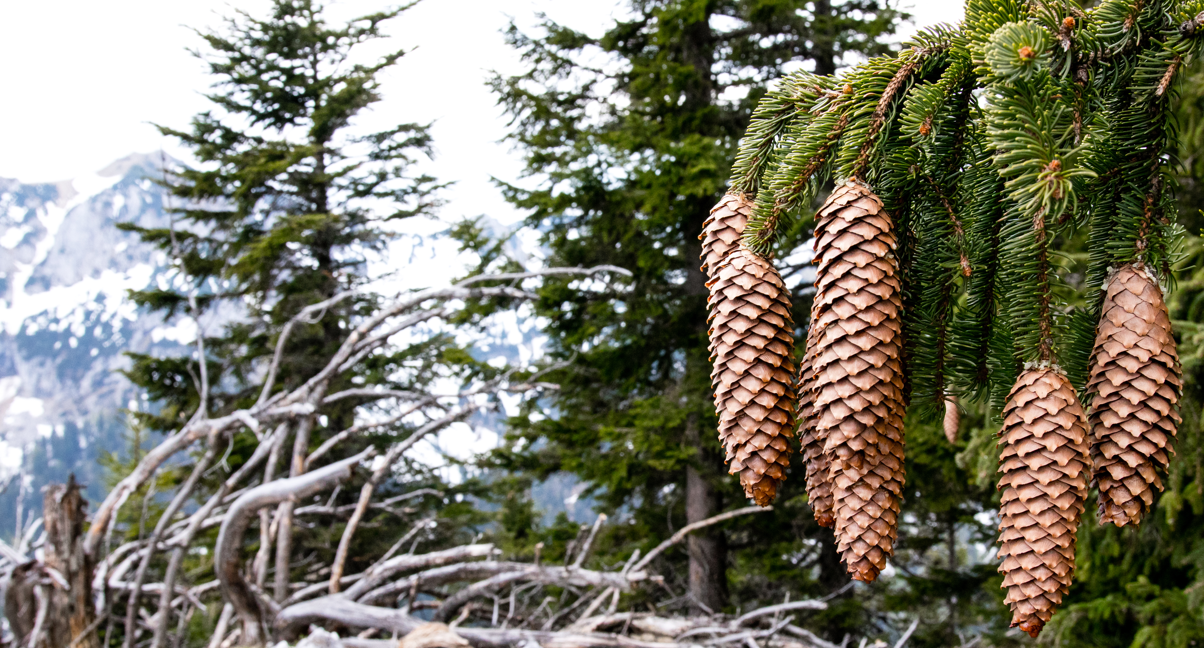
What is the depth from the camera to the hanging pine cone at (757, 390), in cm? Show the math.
Edge pixels: (749, 250), (758, 505)
True size parallel to the image plane ≈ 29.5 cm
Size in the image = √((758 − 749)² + (505 − 250)²) = 255 px
Focal length ≈ 700 px
Distance = focal length × true size ÷ size in the image = 700 × 29.5 ÷ 255 = 81.0 cm
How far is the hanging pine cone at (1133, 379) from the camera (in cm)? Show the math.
Edge pixels: (1133, 266), (1133, 524)
True size parallel to the image plane ≈ 27.6 cm
Size in the image = 524 − 266 = 258 px
Distance = focal length × true size ÷ size in the image = 700 × 27.6 ÷ 258 = 74.9 cm
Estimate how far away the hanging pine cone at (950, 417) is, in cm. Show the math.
Edge pixels: (953, 397), (949, 442)
True size parallel to the image plane ≈ 7.8 cm
Size in the image = √((953 − 949)² + (442 − 397)²) = 45 px
Distance = focal length × true size ÷ size in the image = 700 × 7.8 ÷ 45 = 121.3 cm
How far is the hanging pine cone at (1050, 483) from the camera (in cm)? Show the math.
Edge pixels: (1041, 361), (1036, 635)
True size parallel to the image plane ≈ 28.2 cm
Size in the image = √((1041 − 1036)² + (635 − 361)²) = 274 px
Distance = focal length × true size ÷ size in the image = 700 × 28.2 ÷ 274 = 72.0 cm
